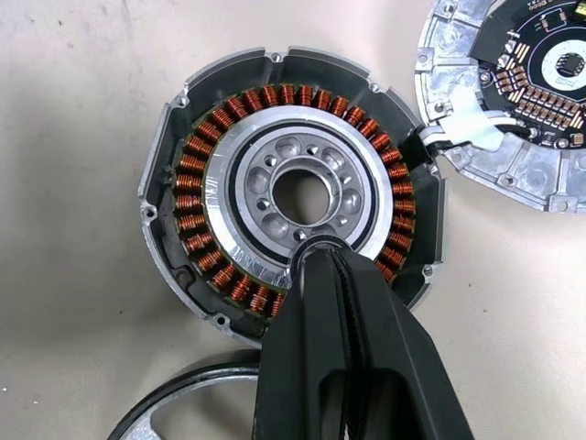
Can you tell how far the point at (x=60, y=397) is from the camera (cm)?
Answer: That's 10.2 centimeters.
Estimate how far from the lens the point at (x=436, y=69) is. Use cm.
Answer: It's 11.4 centimeters away.
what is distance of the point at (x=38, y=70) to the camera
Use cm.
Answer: 11.8 centimeters or so.
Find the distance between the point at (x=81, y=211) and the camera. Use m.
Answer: That's 0.112 meters.
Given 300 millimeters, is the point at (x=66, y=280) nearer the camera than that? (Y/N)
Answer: Y
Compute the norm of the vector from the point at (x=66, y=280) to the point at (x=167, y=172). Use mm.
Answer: Around 47 millimeters.
